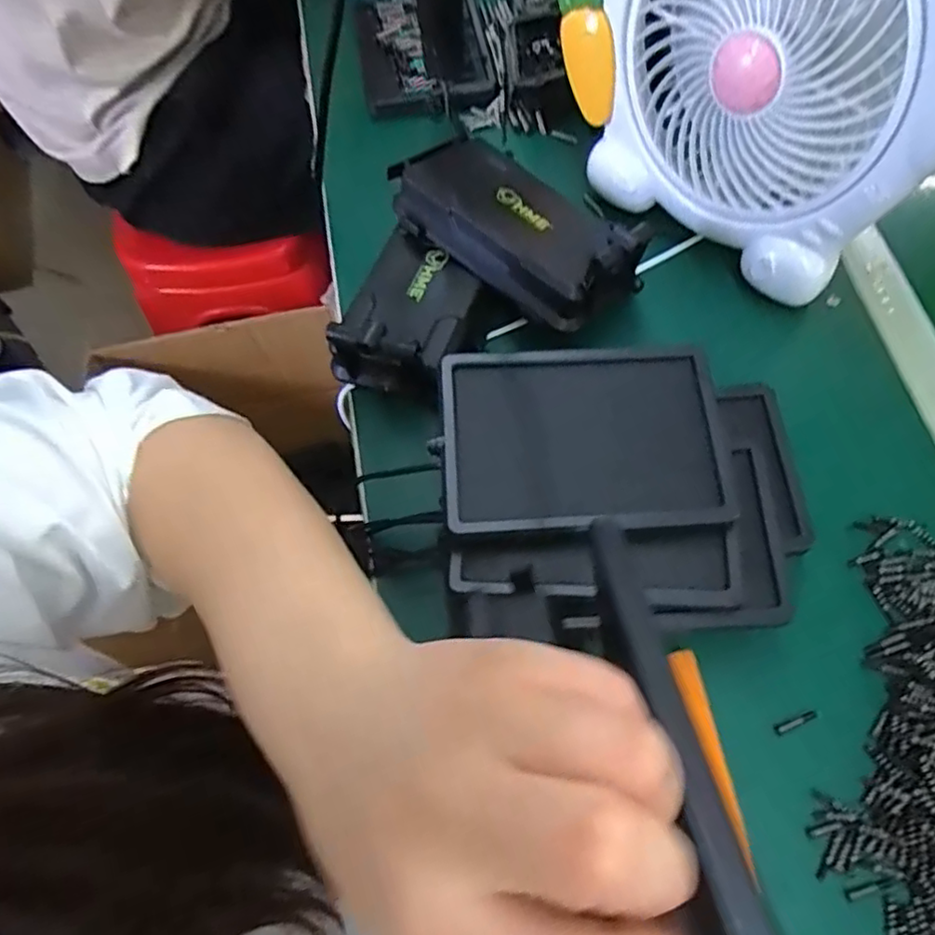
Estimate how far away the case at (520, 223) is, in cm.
46.0
